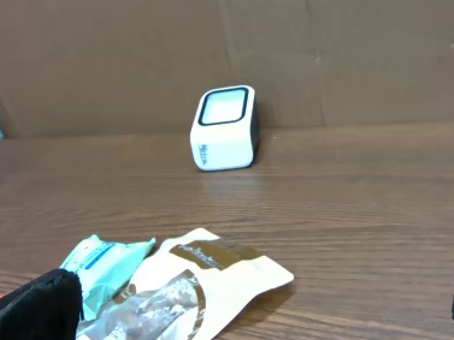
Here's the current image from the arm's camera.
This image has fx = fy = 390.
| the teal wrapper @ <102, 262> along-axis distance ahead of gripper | 22.0 cm |
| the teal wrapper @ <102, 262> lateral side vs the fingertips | Left |
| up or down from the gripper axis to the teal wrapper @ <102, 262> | Down |
